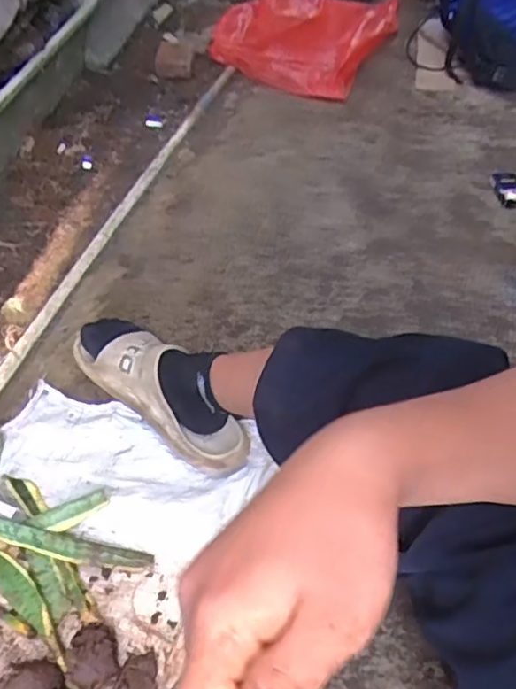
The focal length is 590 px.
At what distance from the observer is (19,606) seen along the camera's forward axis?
2.095 ft

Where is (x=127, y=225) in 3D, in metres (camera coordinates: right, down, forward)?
(-0.235, -0.211, 1.096)

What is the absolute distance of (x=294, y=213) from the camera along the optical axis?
1136mm

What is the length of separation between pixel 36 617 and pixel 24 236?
0.66m

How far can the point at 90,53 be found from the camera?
1.27m

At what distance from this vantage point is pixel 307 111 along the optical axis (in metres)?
1.40

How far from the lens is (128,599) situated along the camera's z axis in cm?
64.8

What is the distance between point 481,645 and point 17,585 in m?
0.51

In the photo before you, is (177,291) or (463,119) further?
(463,119)

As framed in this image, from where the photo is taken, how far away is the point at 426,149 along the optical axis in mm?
1340

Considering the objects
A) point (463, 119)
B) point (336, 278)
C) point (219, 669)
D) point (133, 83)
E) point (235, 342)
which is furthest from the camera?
point (463, 119)

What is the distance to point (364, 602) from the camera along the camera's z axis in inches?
7.94

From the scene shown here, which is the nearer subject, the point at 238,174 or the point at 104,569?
the point at 104,569

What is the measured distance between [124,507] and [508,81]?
1.63 m

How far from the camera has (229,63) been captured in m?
1.41

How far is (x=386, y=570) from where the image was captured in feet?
0.69

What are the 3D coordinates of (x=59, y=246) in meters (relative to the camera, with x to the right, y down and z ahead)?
(-0.338, -0.164, 1.034)

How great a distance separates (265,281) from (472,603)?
696mm

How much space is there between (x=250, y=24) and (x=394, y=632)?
1245 millimetres

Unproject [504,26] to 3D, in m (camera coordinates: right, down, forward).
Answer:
(0.579, -0.740, 1.470)

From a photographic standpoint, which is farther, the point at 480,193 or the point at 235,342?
the point at 480,193

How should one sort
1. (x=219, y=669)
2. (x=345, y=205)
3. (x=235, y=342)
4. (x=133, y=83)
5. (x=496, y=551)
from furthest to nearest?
(x=133, y=83) → (x=345, y=205) → (x=235, y=342) → (x=496, y=551) → (x=219, y=669)

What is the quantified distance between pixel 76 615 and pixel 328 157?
100.2 cm
